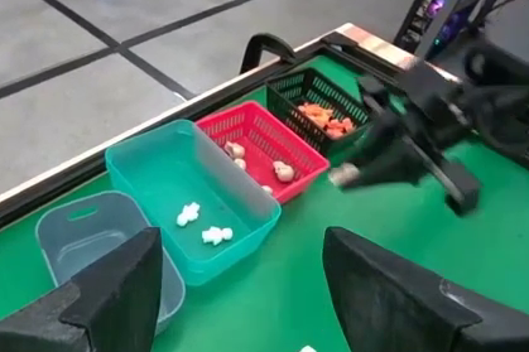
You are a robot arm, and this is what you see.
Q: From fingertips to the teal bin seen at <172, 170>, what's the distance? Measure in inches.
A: My estimate: 17.5 inches.
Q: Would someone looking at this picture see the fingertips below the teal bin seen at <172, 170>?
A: Yes.
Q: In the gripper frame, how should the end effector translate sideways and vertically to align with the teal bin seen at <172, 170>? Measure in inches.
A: The gripper should go 2.2 inches left and 4.9 inches down.
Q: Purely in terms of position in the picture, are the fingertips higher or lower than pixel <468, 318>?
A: The fingertips are higher in the picture.
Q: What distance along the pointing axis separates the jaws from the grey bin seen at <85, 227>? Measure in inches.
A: 11.9 inches in the pointing direction.
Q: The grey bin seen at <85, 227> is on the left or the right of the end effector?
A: Left, I think.
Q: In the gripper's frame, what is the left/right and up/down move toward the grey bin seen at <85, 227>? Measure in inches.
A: To line the gripper up with the grey bin seen at <85, 227> in its own frame, it should move 5.6 inches left and 5.8 inches down.
